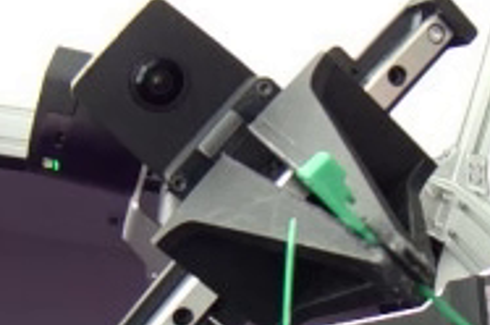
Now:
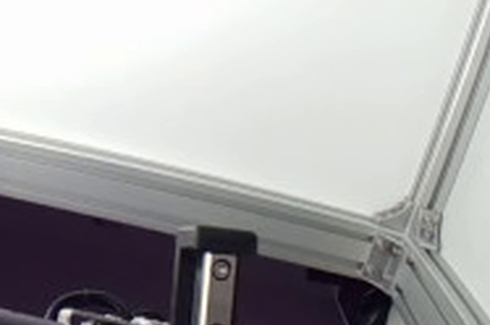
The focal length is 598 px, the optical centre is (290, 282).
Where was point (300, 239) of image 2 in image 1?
hidden
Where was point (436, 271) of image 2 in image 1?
out of view
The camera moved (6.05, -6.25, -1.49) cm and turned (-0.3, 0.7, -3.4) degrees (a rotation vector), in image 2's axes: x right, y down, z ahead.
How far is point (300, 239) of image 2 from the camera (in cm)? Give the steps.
Match in image 1: hidden, so can't triangulate
Depth ≈ 77.8 cm
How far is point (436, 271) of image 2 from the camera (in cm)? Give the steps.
Match in image 1: out of view, so can't triangulate
Depth ≈ 69.2 cm
